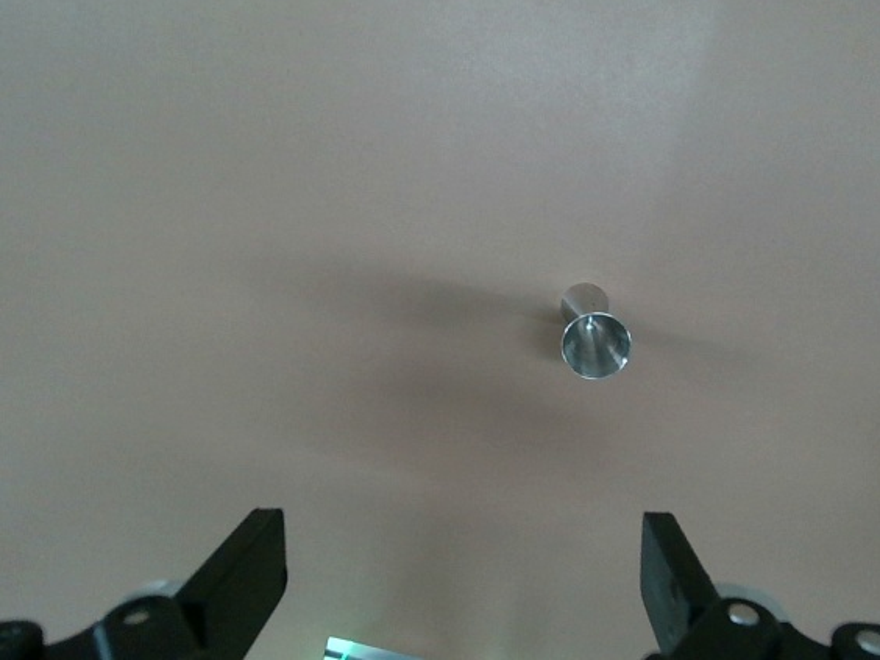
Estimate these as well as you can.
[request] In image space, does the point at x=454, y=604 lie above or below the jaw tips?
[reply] In the 2D image, the point at x=454, y=604 is below the jaw tips.
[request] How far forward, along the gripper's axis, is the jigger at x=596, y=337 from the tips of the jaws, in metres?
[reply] 0.260 m forward.
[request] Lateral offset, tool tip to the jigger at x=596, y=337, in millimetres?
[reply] From here, 74 mm to the right.
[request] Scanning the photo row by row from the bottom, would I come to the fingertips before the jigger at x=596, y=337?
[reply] Yes.
